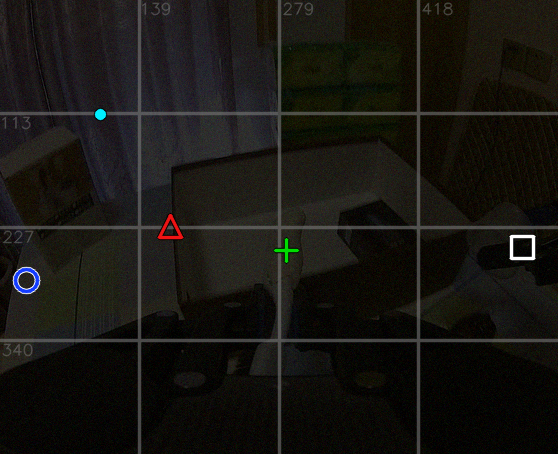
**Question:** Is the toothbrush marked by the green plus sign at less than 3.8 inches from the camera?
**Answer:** nope

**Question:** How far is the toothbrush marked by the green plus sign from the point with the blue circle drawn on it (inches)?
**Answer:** 19

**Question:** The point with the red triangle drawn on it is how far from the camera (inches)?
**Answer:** 20

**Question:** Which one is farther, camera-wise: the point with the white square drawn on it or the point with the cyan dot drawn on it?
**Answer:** point with the cyan dot drawn on it

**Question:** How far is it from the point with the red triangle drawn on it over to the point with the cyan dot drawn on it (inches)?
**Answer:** 39

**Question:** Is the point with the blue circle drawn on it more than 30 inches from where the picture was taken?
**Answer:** nope

